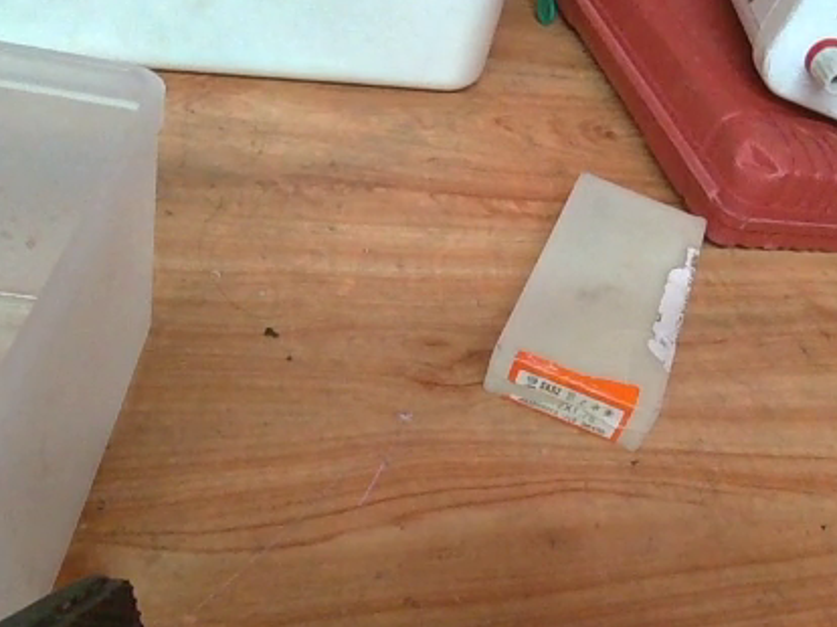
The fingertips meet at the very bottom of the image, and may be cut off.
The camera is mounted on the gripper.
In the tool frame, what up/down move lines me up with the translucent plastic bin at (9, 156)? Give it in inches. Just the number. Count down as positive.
-1.1
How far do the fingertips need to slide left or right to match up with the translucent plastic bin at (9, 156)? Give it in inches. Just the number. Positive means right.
-4.7
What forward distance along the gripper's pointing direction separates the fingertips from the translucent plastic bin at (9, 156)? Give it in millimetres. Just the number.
108
